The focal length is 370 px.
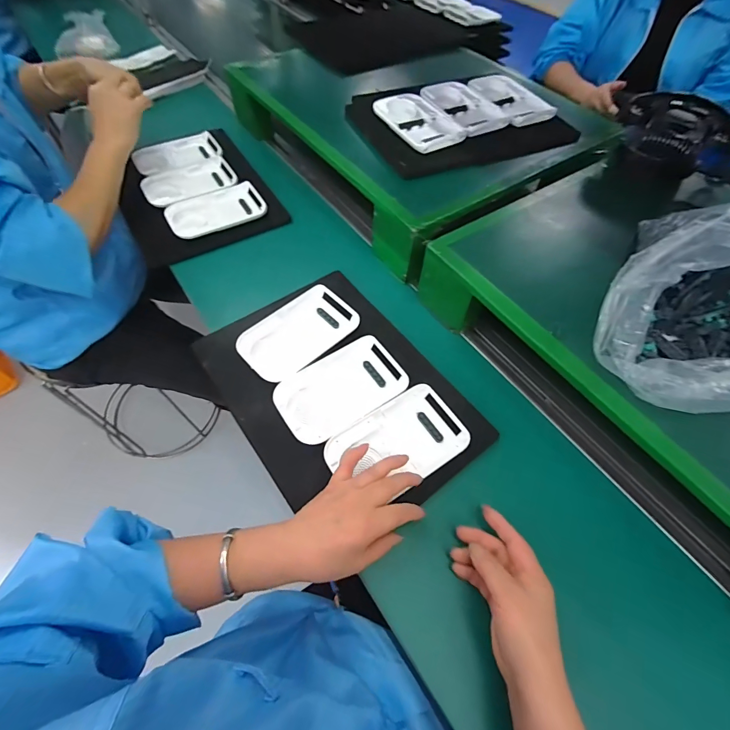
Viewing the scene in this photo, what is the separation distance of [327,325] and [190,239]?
276mm

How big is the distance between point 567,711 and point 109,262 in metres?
0.88

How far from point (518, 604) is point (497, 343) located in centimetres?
33.9

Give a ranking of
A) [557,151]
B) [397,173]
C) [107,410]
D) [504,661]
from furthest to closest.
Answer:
[107,410] > [557,151] > [397,173] > [504,661]

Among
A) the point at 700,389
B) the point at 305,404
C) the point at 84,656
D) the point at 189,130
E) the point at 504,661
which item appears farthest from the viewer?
the point at 189,130

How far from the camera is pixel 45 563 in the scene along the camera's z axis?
0.30 m

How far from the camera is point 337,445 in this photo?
0.42 meters

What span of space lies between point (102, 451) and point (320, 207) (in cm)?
102.5

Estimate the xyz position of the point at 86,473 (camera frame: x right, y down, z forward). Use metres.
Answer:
(-0.846, 0.329, 1.119)

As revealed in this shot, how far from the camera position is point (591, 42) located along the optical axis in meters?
0.96

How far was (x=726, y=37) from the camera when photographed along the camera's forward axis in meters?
0.84

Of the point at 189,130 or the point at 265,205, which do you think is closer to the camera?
the point at 265,205

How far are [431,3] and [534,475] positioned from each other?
1.18 meters

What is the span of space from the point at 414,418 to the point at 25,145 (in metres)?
0.72

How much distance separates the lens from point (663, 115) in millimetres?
540

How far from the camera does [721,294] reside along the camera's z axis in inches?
15.95

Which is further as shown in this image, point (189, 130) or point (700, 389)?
point (189, 130)

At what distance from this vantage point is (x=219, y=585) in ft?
1.07

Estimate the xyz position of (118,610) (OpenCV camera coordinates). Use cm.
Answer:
(-18.8, 18.7, 28.0)

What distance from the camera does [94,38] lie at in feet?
3.09

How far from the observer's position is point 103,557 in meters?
0.30

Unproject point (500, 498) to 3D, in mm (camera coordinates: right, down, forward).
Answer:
(199, 197, 542)

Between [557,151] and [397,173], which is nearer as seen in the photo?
[397,173]
